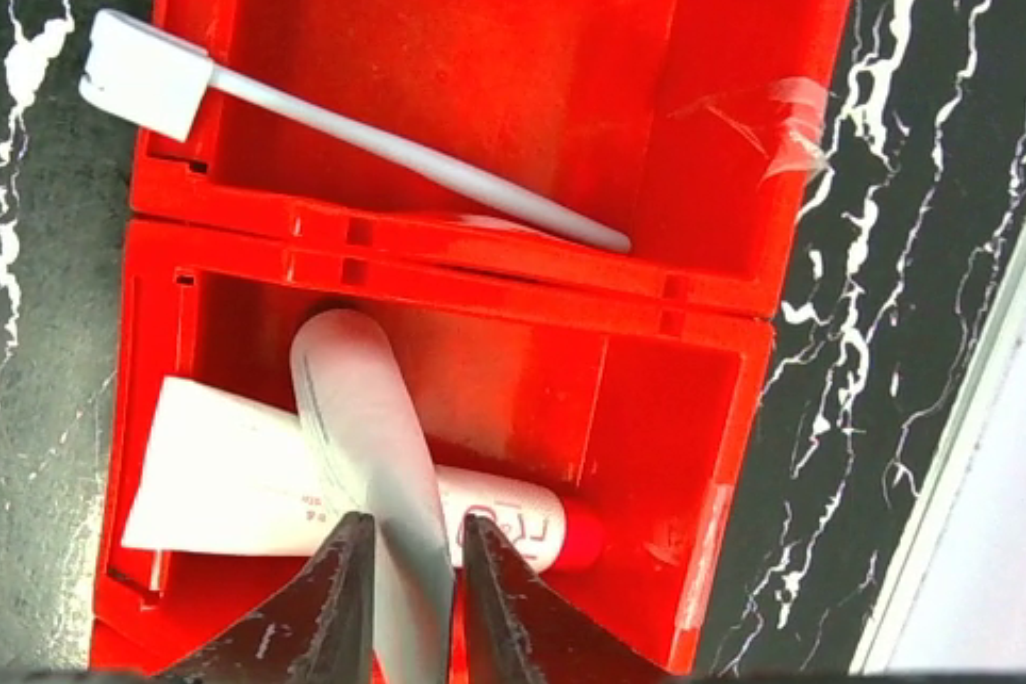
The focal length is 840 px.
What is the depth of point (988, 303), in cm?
36.2
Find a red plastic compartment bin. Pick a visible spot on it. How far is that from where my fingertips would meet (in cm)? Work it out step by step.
Where the fingertips would meet: pixel (422, 537), depth ≈ 14.9 cm
Red plastic compartment bin: pixel (605, 56), depth ≈ 28.7 cm
Forward = object depth − fingertip depth = 28.7 − 14.9 = 13.8 cm
Right of the fingertips ≈ 6.2 cm
Down from the fingertips ≈ -14.8 cm
Distance = √(forward² + right² + down²) = √(13.8² + 6.2² + (-14.8)²) = 21.2 cm
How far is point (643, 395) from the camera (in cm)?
28.5
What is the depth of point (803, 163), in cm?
22.8
